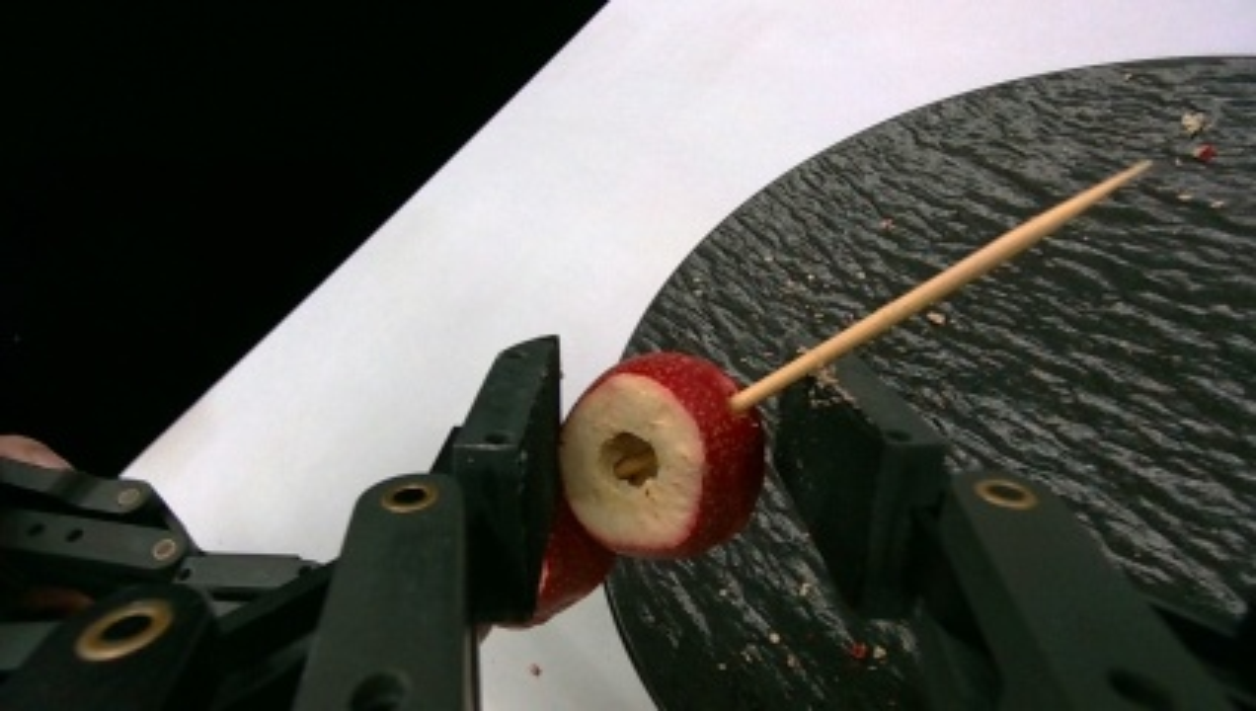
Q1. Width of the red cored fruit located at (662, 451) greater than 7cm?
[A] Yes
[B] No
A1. [B]

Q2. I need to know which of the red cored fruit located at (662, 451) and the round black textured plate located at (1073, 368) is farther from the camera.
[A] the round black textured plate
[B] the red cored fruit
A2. [A]

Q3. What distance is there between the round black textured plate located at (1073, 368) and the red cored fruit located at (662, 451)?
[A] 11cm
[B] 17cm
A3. [A]

